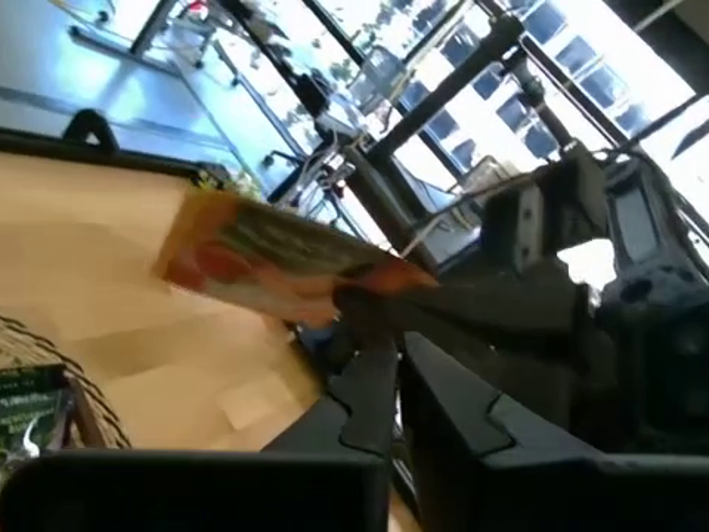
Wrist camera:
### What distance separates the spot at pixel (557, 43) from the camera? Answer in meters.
3.873

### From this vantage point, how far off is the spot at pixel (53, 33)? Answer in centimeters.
298.2

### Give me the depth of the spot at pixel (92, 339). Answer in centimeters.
45.1

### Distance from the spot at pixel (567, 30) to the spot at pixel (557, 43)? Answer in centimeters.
11.5

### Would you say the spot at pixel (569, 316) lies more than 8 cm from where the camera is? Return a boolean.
true

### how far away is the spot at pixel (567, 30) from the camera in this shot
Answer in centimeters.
383.5

